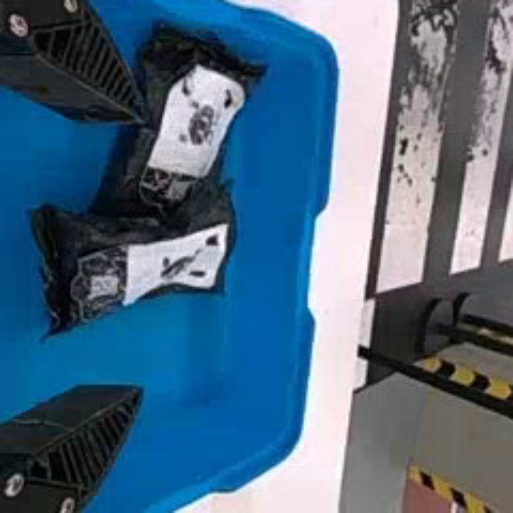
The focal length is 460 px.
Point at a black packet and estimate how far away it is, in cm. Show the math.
Location: (120, 261)
Edges: (43, 271), (233, 243)
Size in the image = sqrt((233 - 43)^2 + (271 - 243)^2) = 192 px
Real size ≈ 11.2 cm
Distance = focal length * real size / size in the image = 460 * 11.2 / 192 = 26.8 cm
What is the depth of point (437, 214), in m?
2.310
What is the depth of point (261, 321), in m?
0.373
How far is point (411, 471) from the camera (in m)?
2.619
